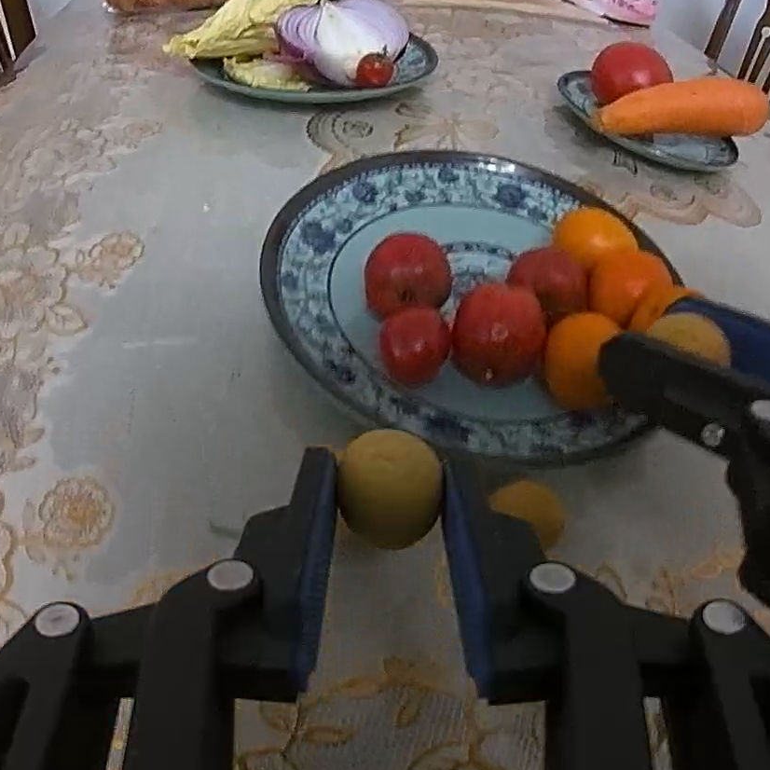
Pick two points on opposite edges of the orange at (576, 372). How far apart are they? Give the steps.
Actual size ≈ 3.2 cm
Endpoints: (570, 409), (586, 312)
Size in pixels = sqrt((586 - 570)^2 + (409 - 312)^2) = 98 px
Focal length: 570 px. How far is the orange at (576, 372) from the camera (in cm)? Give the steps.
Distance from the camera = focal length * actual size / size in pixels = 570 * 3.2 / 98 = 18.6 cm
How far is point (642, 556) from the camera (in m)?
0.16
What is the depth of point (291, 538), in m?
0.09
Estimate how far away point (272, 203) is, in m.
0.27
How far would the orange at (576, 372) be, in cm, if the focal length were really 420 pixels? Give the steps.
Distance from the camera = focal length * actual size / size in pixels = 420 * 3.2 / 98 = 13.7 cm
